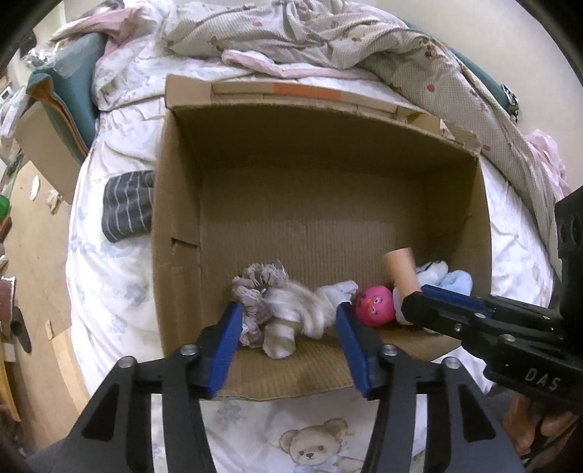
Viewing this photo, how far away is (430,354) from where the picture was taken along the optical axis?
0.464 ft

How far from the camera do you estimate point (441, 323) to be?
9.9 centimetres

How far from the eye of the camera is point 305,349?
18.2cm

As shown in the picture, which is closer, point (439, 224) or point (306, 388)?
point (306, 388)

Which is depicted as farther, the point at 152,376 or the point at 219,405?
the point at 219,405

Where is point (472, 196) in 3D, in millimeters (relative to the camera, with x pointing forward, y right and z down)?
(174, 193, -54)

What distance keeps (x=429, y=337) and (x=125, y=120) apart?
0.58 metres

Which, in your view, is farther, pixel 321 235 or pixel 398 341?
pixel 321 235

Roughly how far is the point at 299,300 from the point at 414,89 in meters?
0.65

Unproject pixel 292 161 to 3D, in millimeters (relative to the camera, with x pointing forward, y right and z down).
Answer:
(207, 4, -84)

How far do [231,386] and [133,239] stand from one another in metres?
0.20

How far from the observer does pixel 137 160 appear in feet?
0.86

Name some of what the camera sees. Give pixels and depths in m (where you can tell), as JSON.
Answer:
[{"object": "open cardboard box", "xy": [175, 233], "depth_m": 0.136}, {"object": "grey scrunchie", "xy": [255, 280], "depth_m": 0.195}, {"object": "white scrunchie", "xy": [295, 317], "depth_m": 0.178}, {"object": "rumpled quilt", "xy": [328, 40]}, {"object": "striped dark sock", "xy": [128, 204], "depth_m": 0.212}, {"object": "peach foam cylinder", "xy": [401, 269], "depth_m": 0.132}]

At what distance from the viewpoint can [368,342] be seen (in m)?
0.08

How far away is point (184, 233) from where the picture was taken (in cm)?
15.9

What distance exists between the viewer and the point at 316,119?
0.14 meters

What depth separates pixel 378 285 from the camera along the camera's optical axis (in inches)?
9.15

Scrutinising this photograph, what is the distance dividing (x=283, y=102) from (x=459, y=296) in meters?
0.17
